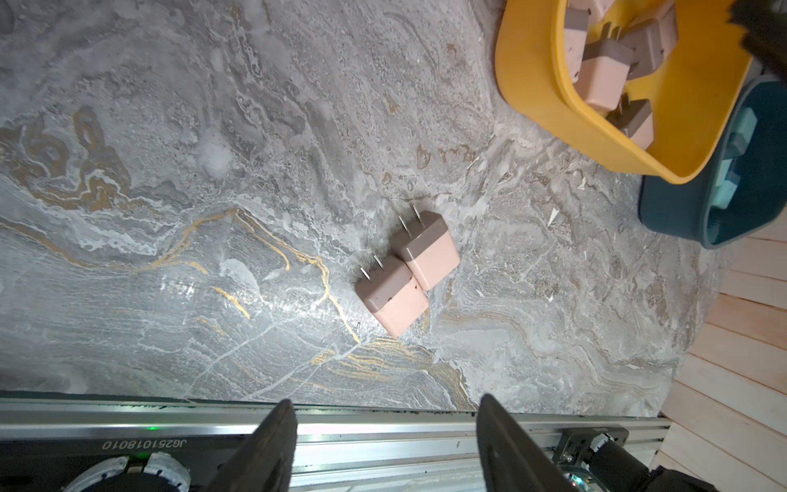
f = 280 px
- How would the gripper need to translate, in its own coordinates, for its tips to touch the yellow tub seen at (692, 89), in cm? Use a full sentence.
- To bring the fingertips to the yellow tub, the gripper must move 28.9 cm right, 9.9 cm up and 23.4 cm forward.
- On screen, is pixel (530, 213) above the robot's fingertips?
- Yes.
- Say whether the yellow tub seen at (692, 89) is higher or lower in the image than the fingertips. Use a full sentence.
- In the image, the yellow tub seen at (692, 89) appears higher than the fingertips.
